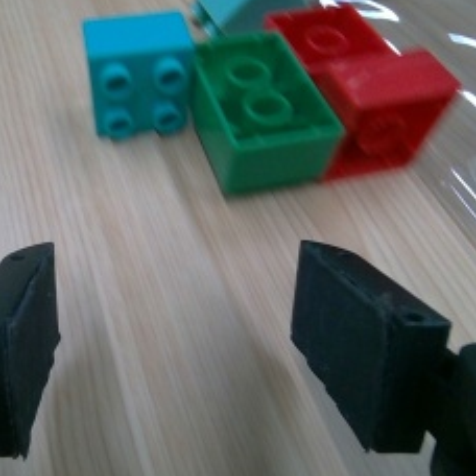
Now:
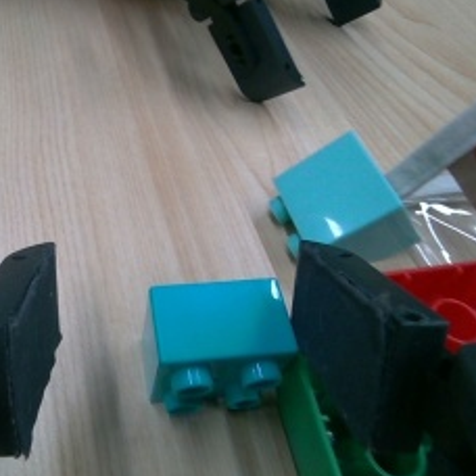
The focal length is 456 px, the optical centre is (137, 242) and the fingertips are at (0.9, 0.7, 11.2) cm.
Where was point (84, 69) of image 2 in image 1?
out of view
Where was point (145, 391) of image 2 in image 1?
[91, 130]
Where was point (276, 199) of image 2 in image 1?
[195, 3]
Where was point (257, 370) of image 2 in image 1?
[163, 62]
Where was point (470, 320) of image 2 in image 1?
[338, 39]
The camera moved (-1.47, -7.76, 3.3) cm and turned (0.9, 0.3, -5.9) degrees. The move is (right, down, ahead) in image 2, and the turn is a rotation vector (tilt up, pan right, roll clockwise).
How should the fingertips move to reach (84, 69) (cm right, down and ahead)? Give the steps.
Same point in image 1: out of view, so can't triangulate
Depth ≈ 20.2 cm
Right of the camera = (x - centre x) · depth / focal length = (84 - 137) · 20.2 / 456 = -2.3 cm
Down from the camera = (y - centre y) · depth / focal length = (69 - 242) · 20.2 / 456 = -7.7 cm
From the fingertips = (right, down, depth) - fingertips = (-2.3, -7.7, 20.2) - (0.9, 0.7, 11.2) = (-3.2, -8.4, 9.0) cm
Between the fingers? no
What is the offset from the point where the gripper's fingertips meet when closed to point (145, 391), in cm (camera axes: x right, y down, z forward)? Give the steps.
Same point in image 1: (91, 130)
Lens distortion: small
With the camera's turn undone = (91, 130) rotated by (-0.9, -0.3, 5.9) degrees = (100, 133)
Shift in y = 133 - 391 = -258 px
Pixels from centre = 133 - 242 = -109 px
Depth = (focal length · move down - pixels from centre · move ahead) / shift = (456 · (-7.76) - (-109) · 3.3) / (-258) = (-3538.56 - (-359.7)) / (-258) = -3178.86 / (-258) = 12.3 cm
Right of the camera = (x - centre x) · depth / focal length = (145 - 137) · 12.3 / 456 = 0.2 cm
Down from the camera = (y - centre y) · depth / focal length = (391 - 242) · 12.3 / 456 = 4.0 cm
From the fingertips = (right, down, depth) - fingertips = (0.2, 4.0, 12.3) - (0.9, 0.7, 11.2) = (-0.7, 3.3, 1.1) cm
Between the fingers? no
